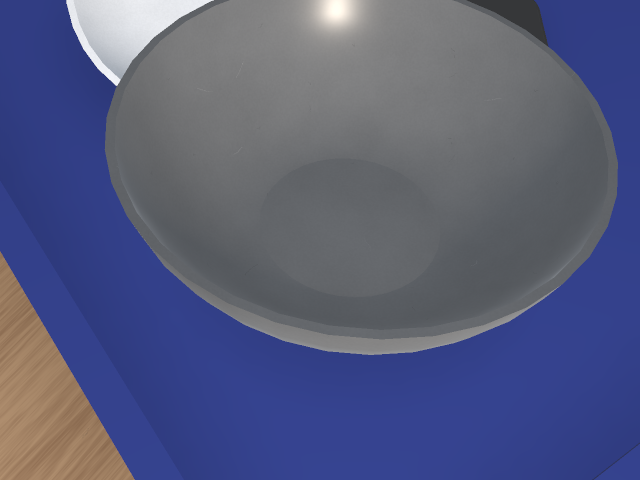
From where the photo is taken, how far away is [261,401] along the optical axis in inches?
12.37

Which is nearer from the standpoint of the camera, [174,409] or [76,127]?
[174,409]

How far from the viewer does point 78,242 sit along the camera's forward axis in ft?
1.125

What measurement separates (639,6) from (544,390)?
0.650ft

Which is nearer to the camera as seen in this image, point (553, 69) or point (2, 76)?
point (553, 69)

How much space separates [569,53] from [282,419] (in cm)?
21.1

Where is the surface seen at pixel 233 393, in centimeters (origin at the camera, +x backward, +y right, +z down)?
(-31.5, -3.1, 5.5)

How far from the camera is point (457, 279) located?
0.999ft

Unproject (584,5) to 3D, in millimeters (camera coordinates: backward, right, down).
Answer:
(-407, 123, -109)

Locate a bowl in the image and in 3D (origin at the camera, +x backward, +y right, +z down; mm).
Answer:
(361, 167), at (-339, 16, -28)

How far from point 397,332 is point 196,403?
0.109 m

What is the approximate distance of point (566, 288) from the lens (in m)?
0.338

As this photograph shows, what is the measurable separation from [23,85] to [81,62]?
27 mm

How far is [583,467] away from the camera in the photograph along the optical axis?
30.5 centimetres

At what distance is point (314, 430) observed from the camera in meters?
0.310

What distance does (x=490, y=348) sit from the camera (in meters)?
0.326

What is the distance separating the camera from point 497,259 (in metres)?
0.302
